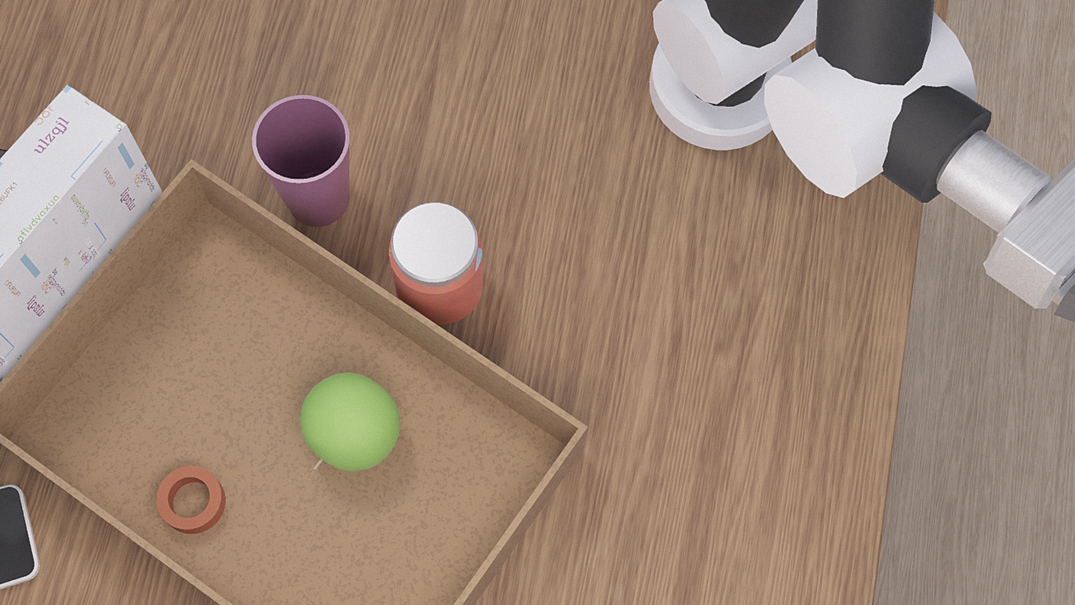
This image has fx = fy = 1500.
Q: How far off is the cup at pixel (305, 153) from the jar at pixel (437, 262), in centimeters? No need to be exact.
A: about 18 centimeters
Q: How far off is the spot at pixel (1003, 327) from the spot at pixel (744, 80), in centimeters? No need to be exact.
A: about 93 centimeters
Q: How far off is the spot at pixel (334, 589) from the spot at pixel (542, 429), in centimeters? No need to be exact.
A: about 20 centimeters
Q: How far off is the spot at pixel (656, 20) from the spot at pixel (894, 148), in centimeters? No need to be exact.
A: about 32 centimeters
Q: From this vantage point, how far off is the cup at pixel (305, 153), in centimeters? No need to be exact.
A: about 124 centimeters
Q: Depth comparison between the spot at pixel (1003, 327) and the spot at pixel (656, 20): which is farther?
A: the spot at pixel (1003, 327)
